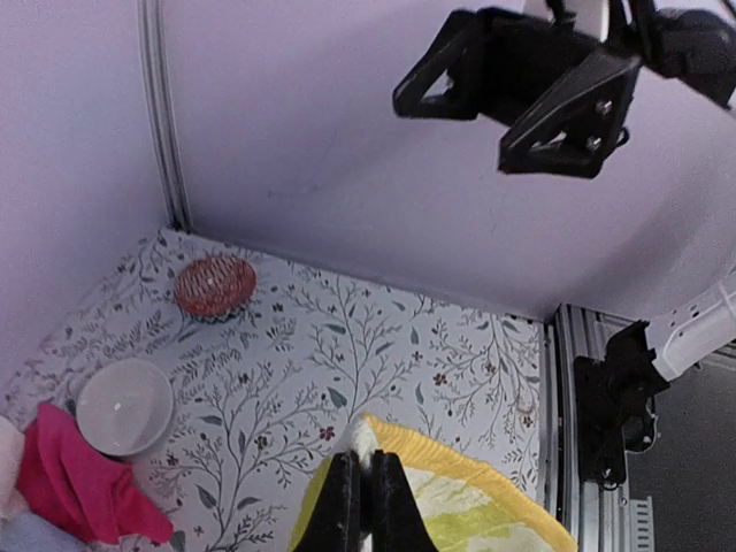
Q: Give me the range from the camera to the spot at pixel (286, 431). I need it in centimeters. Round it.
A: 42
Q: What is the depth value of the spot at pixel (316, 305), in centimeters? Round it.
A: 57
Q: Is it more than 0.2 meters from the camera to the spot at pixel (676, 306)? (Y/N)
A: Y
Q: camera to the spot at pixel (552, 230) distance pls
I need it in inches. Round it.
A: 21
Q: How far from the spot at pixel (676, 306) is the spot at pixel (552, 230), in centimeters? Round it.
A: 31
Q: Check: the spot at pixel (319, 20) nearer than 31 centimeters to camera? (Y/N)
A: N
